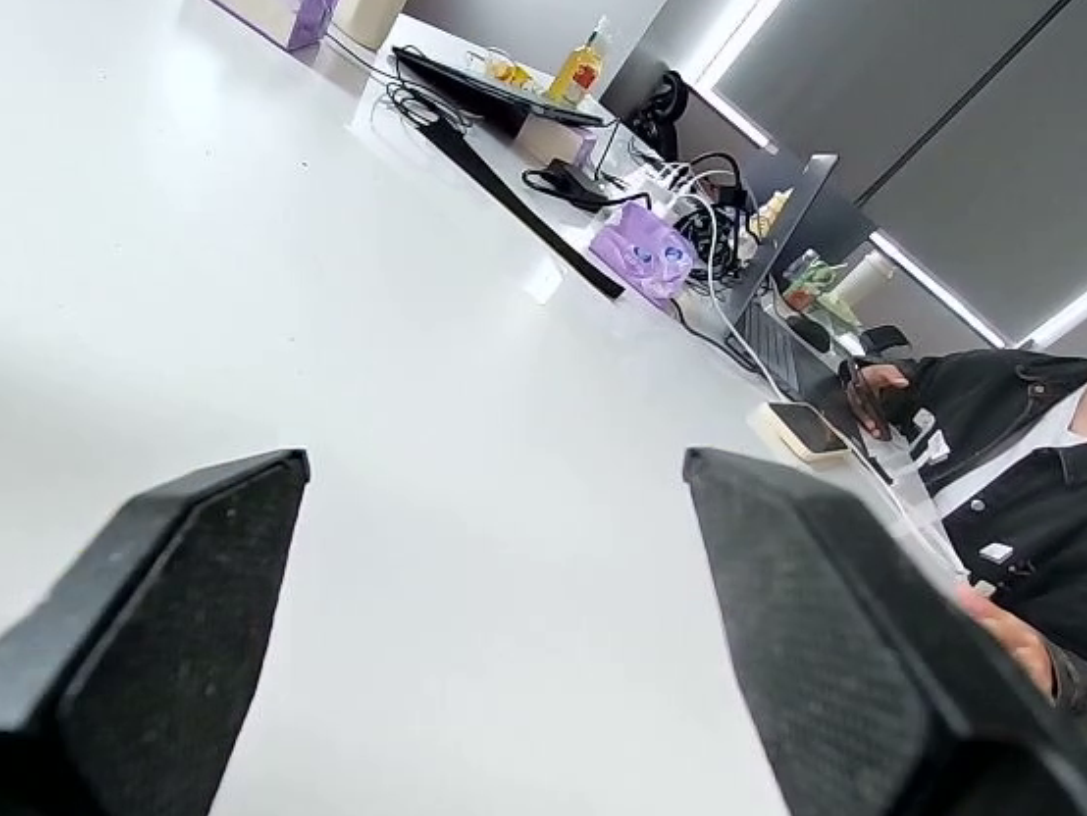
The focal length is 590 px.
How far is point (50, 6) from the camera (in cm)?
35.8
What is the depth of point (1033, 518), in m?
0.783
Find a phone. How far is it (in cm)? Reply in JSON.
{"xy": [797, 424], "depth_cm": 64.9}
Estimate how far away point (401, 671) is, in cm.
20.4
